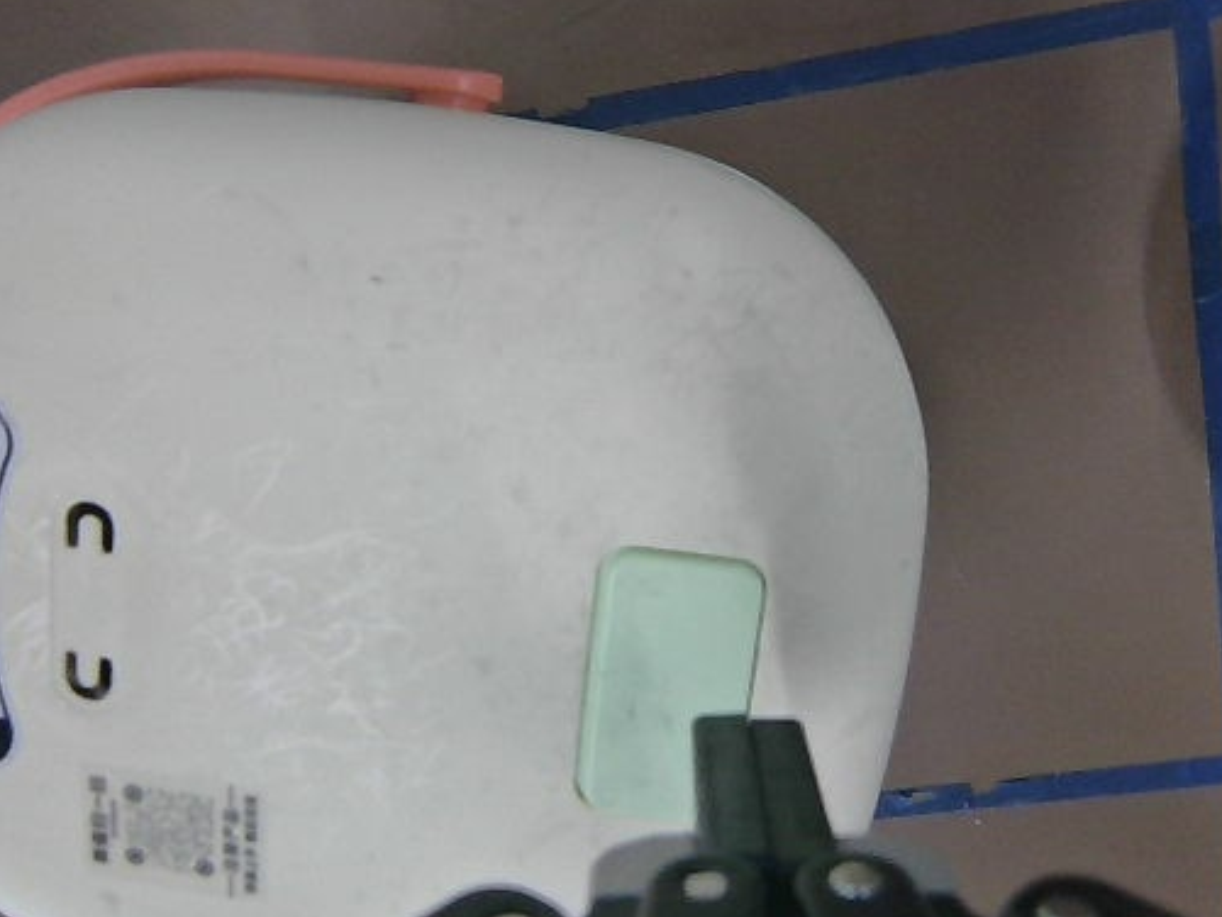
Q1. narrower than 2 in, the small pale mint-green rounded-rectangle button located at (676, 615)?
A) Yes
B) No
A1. A

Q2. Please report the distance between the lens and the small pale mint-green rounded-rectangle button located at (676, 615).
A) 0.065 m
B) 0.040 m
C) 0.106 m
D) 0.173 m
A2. D

